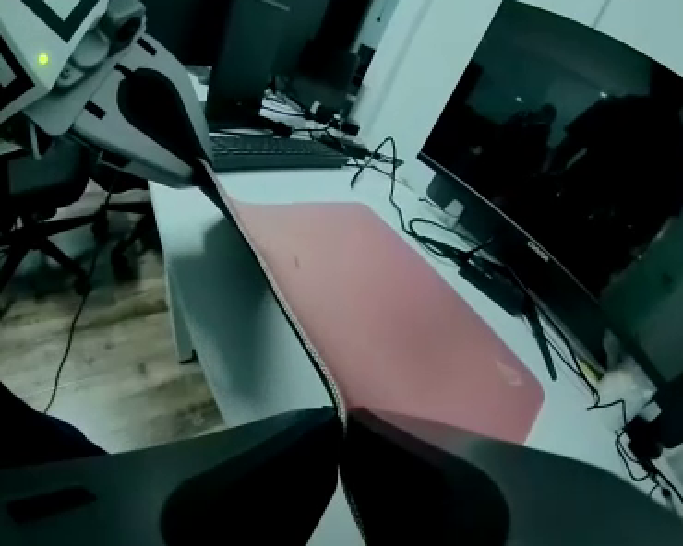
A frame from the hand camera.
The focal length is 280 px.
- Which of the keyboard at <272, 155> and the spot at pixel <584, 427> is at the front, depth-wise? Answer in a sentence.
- For the keyboard at <272, 155> versus the spot at pixel <584, 427>, closer to the camera is the spot at pixel <584, 427>.
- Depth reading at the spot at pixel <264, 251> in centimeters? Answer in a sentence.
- Seen from the camera, the spot at pixel <264, 251> lies at a depth of 32.8 cm.
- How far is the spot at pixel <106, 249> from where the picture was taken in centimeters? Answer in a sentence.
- The spot at pixel <106, 249> lies at roughly 111.1 cm from the camera.
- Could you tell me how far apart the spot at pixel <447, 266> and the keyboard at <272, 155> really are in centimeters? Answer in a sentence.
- The actual distance between the spot at pixel <447, 266> and the keyboard at <272, 155> is close to 37.8 cm.
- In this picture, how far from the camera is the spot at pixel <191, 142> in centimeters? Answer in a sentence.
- The distance from the camera to the spot at pixel <191, 142> is 18.2 cm.
